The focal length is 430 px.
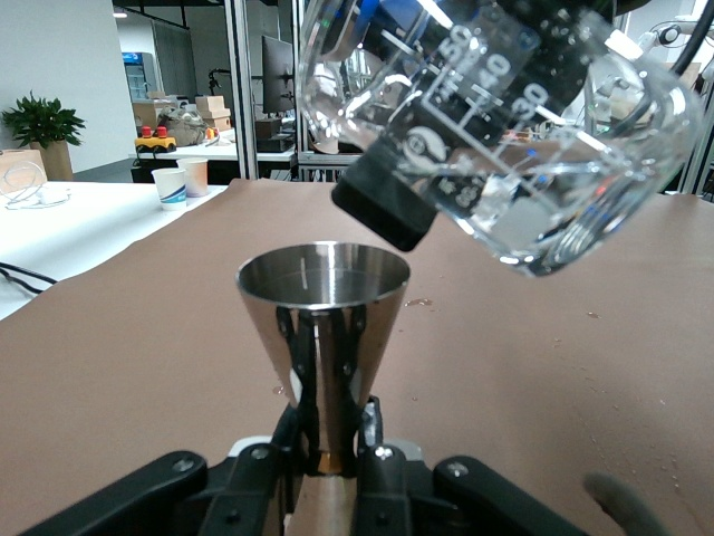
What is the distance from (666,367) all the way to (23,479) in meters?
0.534

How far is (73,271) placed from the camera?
630mm

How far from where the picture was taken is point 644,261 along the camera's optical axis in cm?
66.6

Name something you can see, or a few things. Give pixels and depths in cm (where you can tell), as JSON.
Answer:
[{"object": "cup", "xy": [325, 295], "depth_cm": 13.5}, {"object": "beaker", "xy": [502, 133]}]

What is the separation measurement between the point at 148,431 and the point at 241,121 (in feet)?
3.137

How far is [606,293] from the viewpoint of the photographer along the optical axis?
56.3 centimetres

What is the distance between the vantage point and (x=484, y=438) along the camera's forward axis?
32.6 centimetres

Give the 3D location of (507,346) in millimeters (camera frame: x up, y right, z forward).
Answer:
(-76, 150, 443)

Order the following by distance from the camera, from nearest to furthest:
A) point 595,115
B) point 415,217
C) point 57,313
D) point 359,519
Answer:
point 359,519 < point 595,115 < point 415,217 < point 57,313

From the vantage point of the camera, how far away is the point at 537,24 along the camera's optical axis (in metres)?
0.131

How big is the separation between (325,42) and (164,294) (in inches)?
18.89

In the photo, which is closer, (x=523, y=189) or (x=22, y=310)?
(x=523, y=189)

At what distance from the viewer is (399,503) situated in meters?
0.091

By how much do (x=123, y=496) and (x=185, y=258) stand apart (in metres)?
0.615

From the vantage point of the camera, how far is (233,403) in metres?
0.359

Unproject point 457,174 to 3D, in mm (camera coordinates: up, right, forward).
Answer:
(33, 33, 145)

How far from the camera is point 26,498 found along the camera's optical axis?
0.902 ft

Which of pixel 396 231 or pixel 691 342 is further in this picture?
pixel 691 342
